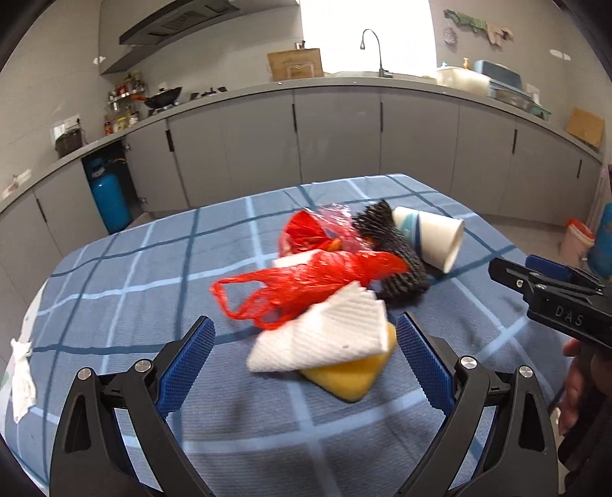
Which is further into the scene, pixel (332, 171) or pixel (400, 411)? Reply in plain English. As for pixel (332, 171) and pixel (400, 411), the farther away is pixel (332, 171).
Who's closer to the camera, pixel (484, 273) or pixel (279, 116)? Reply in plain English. Comparing pixel (484, 273) with pixel (279, 116), the nearer to the camera is pixel (484, 273).
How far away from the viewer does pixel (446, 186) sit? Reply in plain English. As far as I can tell, pixel (446, 186) is 1101 millimeters from the camera.
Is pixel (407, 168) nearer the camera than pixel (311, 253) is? No
